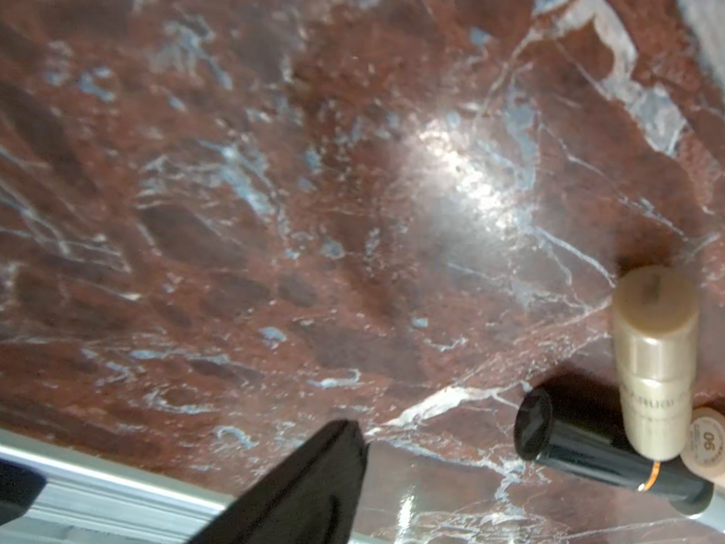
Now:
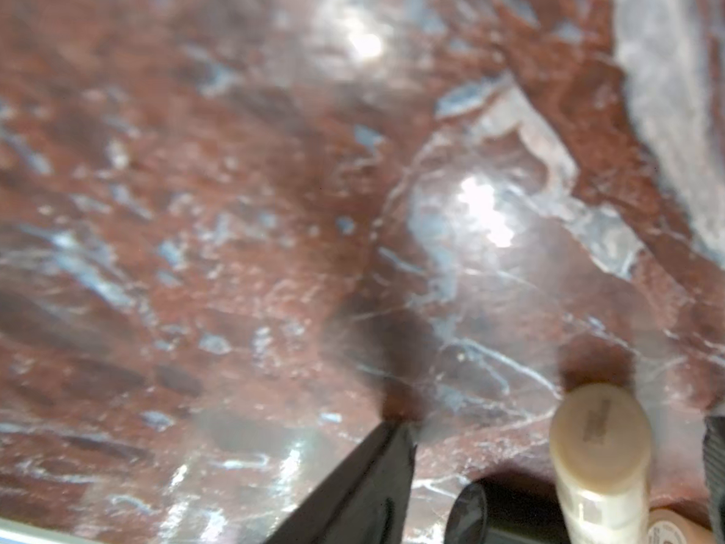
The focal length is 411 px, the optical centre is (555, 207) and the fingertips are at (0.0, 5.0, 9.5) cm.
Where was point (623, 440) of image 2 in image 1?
[674, 300]
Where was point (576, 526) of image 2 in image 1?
[632, 386]
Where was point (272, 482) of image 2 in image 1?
[360, 401]
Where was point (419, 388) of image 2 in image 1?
[497, 284]
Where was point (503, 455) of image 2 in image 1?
[562, 354]
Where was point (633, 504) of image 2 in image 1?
[683, 356]
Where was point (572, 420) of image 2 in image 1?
[630, 292]
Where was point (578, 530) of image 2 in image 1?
[634, 390]
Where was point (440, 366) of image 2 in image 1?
[517, 259]
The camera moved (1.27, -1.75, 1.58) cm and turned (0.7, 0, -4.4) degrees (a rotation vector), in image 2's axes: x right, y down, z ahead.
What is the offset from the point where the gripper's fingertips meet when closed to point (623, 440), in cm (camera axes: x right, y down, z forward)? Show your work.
In image 1: (674, 300)
Lens distortion: small
Corrected for the turn = (674, 300) rotated by (-0.7, 0, 4.4) degrees = (667, 314)
Disparity in y = 314 − 440 = -126 px
Pixels from centre = 314 − 207 = 107 px
Depth = (focal length × move down − pixels from centre × move ahead) ÷ disparity = (411 × (-1.75) − 107 × 1.58) ÷ (-126) = (-719.25 − 169.06) ÷ (-126) = -888.31 ÷ (-126) = 7.1 cm
Right of the camera ≈ 1.2 cm
Down from the camera ≈ 3.7 cm
Offset = (right, down, depth) − fingertips = (1.2, 3.7, 7.1) − (0.0, 5.0, 9.5) = (1.2, -1.3, -2.4) cm
Would the fingertips close on that exact spot? no
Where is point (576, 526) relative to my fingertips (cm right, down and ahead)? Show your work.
In image 1: (632, 386)
Lens distortion: small
Corrected for the turn = (632, 386) rotated by (-0.7, 0, 4.4) degrees = (618, 397)
Disparity in y = 397 − 526 = -129 px
Pixels from centre = 397 − 207 = 190 px
Depth = (focal length × move down − pixels from centre × move ahead) ÷ disparity = (411 × (-1.75) − 190 × 1.58) ÷ (-129) = (-719.25 − 300.2) ÷ (-129) = -1019.45 ÷ (-129) = 7.9 cm
Right of the camera ≈ 0.4 cm
Down from the camera ≈ 5.8 cm
Offset = (right, down, depth) − fingertips = (0.4, 5.8, 7.9) − (0.0, 5.0, 9.5) = (0.4, 0.8, -1.6) cm
Would the fingertips close on that exact spot? yes
